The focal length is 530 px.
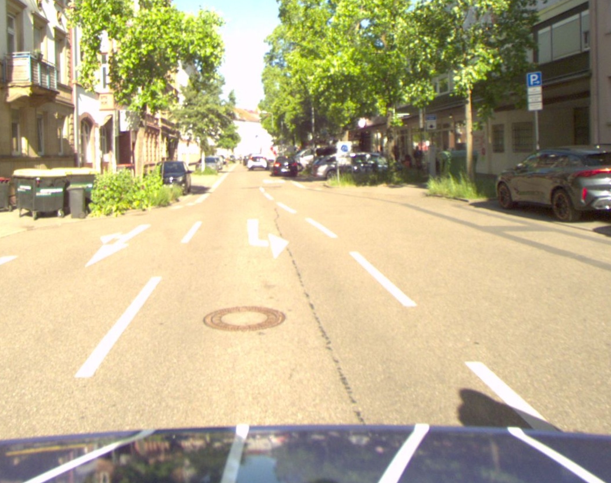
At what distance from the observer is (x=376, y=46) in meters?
26.9

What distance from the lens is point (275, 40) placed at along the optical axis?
2458 inches

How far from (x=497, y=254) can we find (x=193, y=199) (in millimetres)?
14248

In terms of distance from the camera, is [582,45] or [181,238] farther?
[582,45]

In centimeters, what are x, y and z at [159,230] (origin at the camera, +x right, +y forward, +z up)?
(-351, 1219, 26)

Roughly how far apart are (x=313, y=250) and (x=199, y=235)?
311 centimetres

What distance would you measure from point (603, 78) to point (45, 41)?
2008 cm

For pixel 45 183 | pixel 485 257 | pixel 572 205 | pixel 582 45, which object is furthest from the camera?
pixel 582 45

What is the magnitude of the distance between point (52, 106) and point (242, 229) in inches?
534

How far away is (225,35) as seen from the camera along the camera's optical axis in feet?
52.4

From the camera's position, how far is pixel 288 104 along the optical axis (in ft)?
206

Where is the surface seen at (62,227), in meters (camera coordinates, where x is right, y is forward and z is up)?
(-6.46, 13.31, 0.35)

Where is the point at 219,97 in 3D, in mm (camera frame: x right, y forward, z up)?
(-6840, 39063, 10985)

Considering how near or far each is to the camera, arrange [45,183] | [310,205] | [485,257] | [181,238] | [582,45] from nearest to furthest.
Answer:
[485,257], [181,238], [45,183], [310,205], [582,45]

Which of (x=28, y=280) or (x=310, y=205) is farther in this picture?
(x=310, y=205)

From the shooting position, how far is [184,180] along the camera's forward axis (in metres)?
21.5

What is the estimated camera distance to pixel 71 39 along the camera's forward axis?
73.9 ft

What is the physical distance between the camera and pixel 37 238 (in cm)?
1158

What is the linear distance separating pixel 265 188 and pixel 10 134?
12.0 meters

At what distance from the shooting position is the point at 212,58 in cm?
1541

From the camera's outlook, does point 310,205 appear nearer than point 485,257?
No

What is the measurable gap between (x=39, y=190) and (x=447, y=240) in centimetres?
1027

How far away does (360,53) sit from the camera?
23968mm
